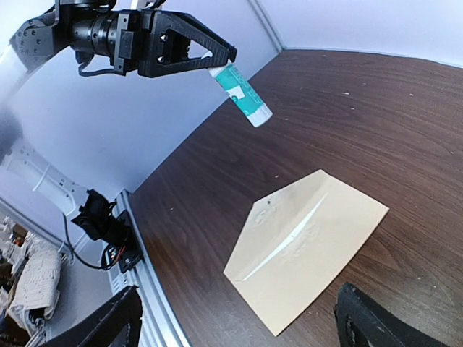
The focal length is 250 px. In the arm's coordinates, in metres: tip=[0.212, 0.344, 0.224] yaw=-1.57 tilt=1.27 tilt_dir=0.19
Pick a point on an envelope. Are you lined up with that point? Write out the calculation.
Envelope: at (302, 233)
Where the gripper would land if lowered straight down: (334, 336)
Error right in the image ≈ -0.017 m
Error up in the image ≈ 0.149 m
Image right, in the arm's axes = (cos(yaw), sin(yaw)) = (cos(-1.57), sin(-1.57)) = (0.001, -1.000)
Image up, in the arm's axes = (-sin(yaw), cos(yaw)) = (1.000, 0.001)
Move = error right * image right + error up * image up = -0.017 * (0.001, -1.000) + 0.149 * (1.000, 0.001) = (0.149, 0.017) m
Goal = tip + move = (0.212, 0.344) + (0.149, 0.017) = (0.361, 0.361) m
Length of the move = sqrt(0.149^2 + 0.017^2) = 0.150 m
Lined up (within 0.02 m)? 0.150 >= 0.02, so no
